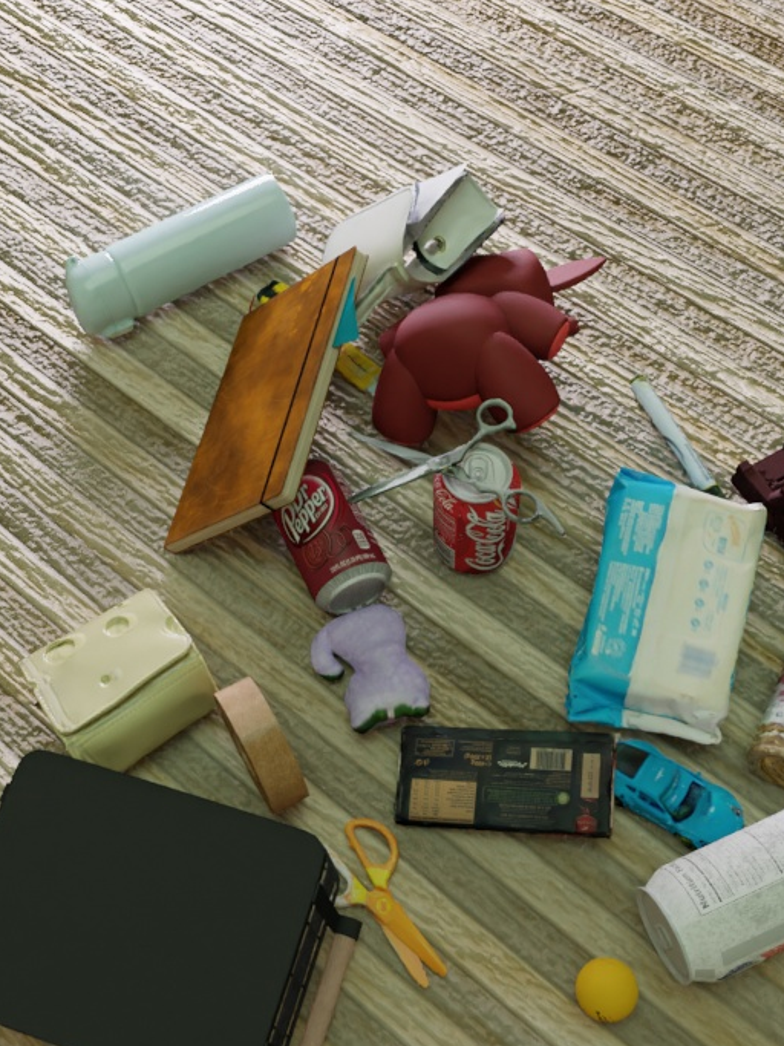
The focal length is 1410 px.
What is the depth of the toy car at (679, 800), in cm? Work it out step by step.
Edge pixels: (616, 747), (744, 826)
Physical span across the view: about 10.4 cm
Span in the image = sqrt((744 - 616)^2 + (826 - 747)^2) = 150 px
Depth = focal length * physical span / span in the image = 1410 * 10.4 / 150 = 97.8 cm
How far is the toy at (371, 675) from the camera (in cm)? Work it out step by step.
Edge pixels: (344, 613), (389, 721)
Physical span across the view: about 8.6 cm
Span in the image = sqrt((389 - 344)^2 + (721 - 613)^2) = 117 px
Depth = focal length * physical span / span in the image = 1410 * 8.6 / 117 = 103.6 cm
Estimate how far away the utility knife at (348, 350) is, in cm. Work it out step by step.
Edge pixels: (259, 291), (377, 383)
Physical span across the view: about 12.7 cm
Span in the image = sqrt((377 - 259)^2 + (383 - 291)^2) = 150 px
Depth = focal length * physical span / span in the image = 1410 * 12.7 / 150 = 119.4 cm
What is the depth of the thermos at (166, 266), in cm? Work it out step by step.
Edge pixels: (72, 307), (293, 209)
Physical span across the view: about 21.0 cm
Span in the image = sqrt((293 - 72)^2 + (307 - 209)^2) = 242 px
Depth = focal length * physical span / span in the image = 1410 * 21.0 / 242 = 122.4 cm
